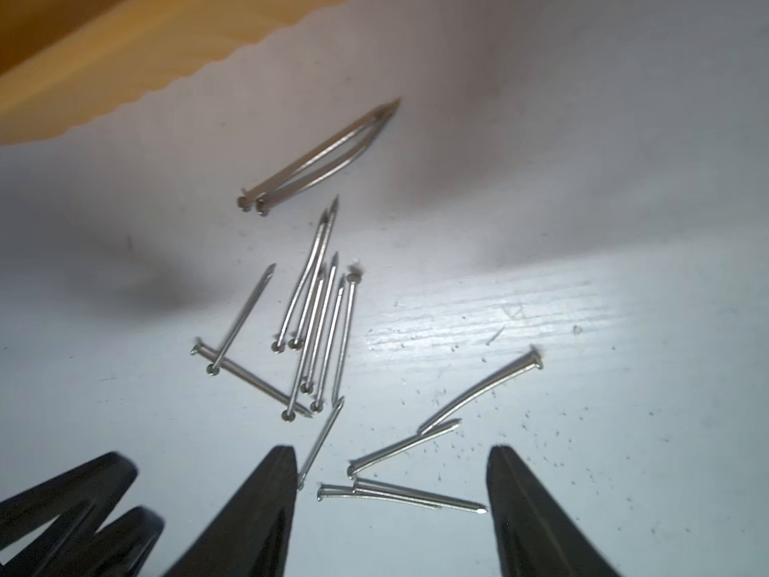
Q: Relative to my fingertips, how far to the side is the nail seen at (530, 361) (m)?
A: 0.059 m right.
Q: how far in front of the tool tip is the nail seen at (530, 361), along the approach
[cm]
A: Approximately 5.3 cm.
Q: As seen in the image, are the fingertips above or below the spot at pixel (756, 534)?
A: Above.
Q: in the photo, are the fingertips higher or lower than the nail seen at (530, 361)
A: Lower.
